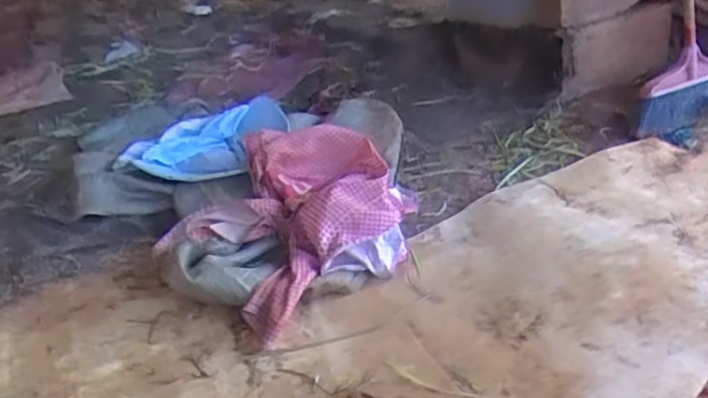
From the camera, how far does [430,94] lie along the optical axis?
179.1 centimetres

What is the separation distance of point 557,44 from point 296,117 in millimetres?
688

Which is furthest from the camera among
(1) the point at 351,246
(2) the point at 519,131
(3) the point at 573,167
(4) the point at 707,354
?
(2) the point at 519,131

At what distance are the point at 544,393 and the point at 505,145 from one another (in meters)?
0.762

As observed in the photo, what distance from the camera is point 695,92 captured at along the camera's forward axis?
1554 mm

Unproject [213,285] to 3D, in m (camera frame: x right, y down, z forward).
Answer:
(-0.232, 0.143, 1.049)

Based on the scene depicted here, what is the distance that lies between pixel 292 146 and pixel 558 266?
0.561 meters

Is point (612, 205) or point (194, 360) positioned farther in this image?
point (612, 205)

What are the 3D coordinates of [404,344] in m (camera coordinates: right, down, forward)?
(0.080, 0.228, 0.998)

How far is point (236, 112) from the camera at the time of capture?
4.982ft

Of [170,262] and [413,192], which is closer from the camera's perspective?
[170,262]

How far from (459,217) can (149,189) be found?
0.640 meters

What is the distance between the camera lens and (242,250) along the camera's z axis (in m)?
1.153

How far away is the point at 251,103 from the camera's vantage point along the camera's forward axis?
1.565 m

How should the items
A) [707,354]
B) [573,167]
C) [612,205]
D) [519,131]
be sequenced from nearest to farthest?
1. [707,354]
2. [612,205]
3. [573,167]
4. [519,131]

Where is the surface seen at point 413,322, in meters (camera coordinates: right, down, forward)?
(0.097, 0.202, 1.036)

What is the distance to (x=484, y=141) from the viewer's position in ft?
4.997

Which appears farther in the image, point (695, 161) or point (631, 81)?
point (631, 81)

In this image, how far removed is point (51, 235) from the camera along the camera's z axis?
1.261m

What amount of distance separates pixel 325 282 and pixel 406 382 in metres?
0.241

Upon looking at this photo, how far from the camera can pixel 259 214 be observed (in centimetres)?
120.2

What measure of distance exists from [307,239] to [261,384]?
0.319 m

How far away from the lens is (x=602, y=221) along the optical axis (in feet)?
3.911
